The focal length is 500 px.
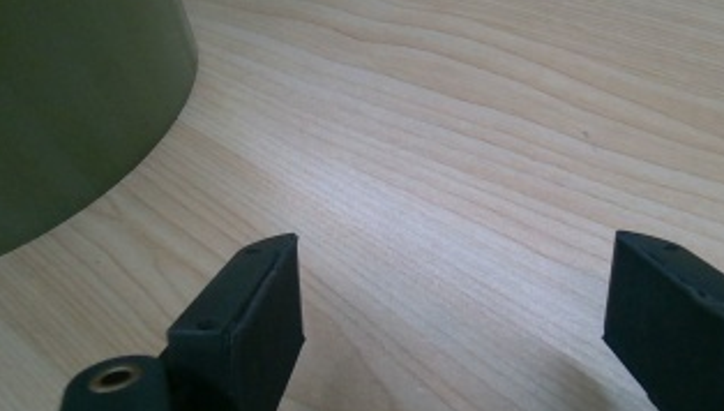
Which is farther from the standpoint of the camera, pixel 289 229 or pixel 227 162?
pixel 227 162

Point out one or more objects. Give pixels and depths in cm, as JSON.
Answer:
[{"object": "bin", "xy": [28, 91], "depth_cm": 13.3}]

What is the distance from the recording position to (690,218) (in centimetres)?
12.7

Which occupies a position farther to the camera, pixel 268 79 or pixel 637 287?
pixel 268 79

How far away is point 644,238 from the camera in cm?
8.3

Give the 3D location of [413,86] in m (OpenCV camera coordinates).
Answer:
(0.019, -0.041, 0.177)

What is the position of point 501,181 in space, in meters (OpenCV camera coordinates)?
(0.041, -0.007, 0.144)

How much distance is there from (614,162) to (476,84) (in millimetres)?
55

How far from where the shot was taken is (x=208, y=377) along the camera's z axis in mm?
64

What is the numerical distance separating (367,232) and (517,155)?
5.2 cm

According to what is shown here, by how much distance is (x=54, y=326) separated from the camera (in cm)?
13.6

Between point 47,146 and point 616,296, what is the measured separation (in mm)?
146

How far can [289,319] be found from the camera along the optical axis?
0.088 metres

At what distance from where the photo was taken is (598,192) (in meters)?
0.137

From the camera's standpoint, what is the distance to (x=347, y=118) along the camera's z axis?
0.561 feet

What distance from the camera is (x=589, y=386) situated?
0.342 ft

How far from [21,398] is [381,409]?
0.086 metres

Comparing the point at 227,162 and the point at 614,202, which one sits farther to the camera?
the point at 227,162
